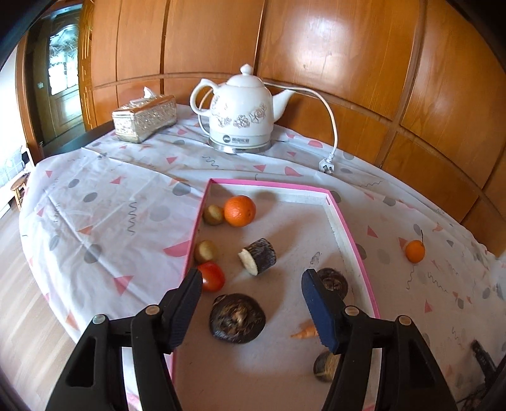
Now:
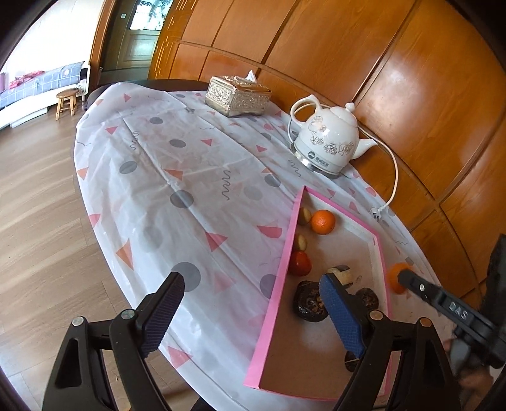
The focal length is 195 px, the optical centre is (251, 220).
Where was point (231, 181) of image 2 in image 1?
[138, 211]
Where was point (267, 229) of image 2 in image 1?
[175, 248]
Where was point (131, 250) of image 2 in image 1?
[73, 315]
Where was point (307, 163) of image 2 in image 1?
[230, 149]
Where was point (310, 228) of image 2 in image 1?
[228, 224]
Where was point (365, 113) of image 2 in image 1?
[272, 67]
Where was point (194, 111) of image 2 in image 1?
[106, 154]
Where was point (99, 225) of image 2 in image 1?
[51, 302]
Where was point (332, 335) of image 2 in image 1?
[285, 348]
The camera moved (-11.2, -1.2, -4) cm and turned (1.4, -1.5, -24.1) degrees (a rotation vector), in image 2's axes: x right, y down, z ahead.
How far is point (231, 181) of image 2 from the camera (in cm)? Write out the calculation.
Same point in image 1: (138, 211)
Lens distortion: too large to triangulate
Estimated depth ≈ 29.3 cm
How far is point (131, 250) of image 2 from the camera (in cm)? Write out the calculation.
Same point in image 1: (73, 315)
Lens distortion: too large to triangulate
Estimated depth ≈ 18.0 cm
